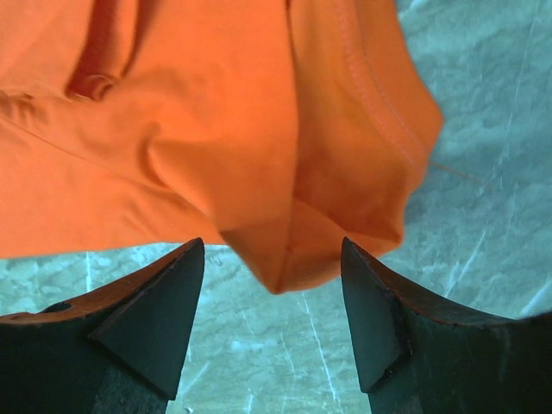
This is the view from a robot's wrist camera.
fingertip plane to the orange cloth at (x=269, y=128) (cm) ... 6.1
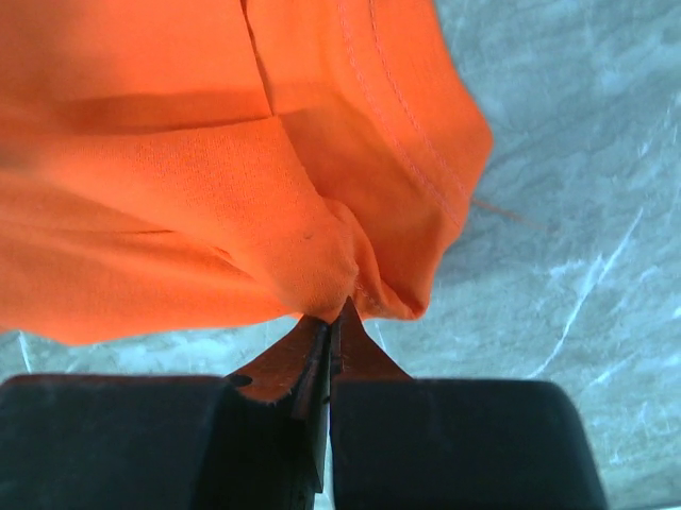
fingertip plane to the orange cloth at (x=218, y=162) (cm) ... 1.8
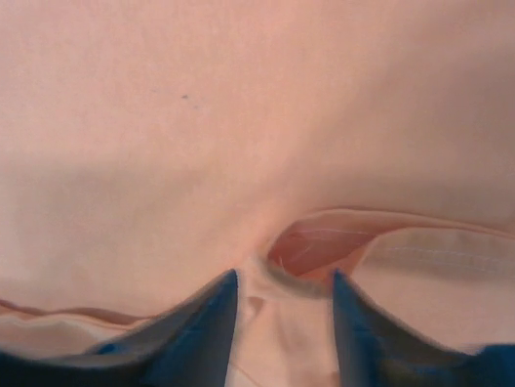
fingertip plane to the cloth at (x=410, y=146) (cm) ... 5.2
